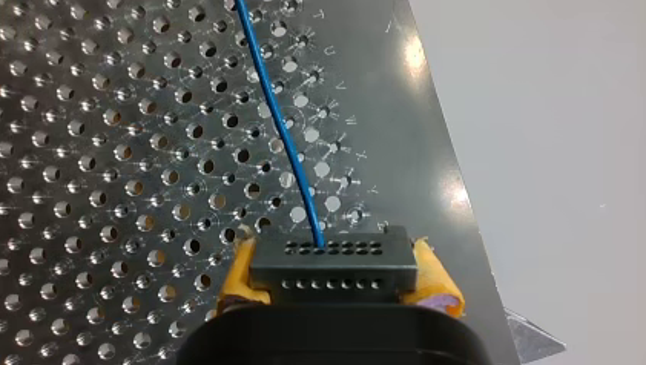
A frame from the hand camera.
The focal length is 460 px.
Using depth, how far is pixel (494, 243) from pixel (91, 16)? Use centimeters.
25.6 centimeters.
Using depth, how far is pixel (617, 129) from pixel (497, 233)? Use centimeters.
8.9 centimeters.
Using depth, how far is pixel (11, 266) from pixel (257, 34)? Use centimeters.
18.2 centimeters.
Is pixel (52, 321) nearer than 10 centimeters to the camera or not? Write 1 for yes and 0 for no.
0
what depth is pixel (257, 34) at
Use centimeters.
25.3 centimeters.
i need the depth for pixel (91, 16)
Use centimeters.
25.4 centimeters.
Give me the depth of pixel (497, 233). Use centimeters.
26.3 centimeters.
